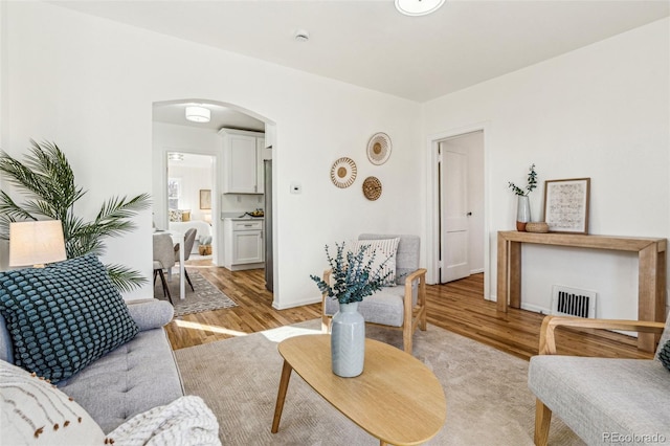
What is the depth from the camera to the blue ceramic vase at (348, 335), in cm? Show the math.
Opposite edges: (348, 303), (348, 377)
Physical span across the line of sight ≈ 31.4 cm
Span in the image = 377 − 303 = 74 px
Focal length ≈ 320 px
Depth = focal length × physical span ÷ span in the image = 320 × 31.4 ÷ 74 = 135.8 cm
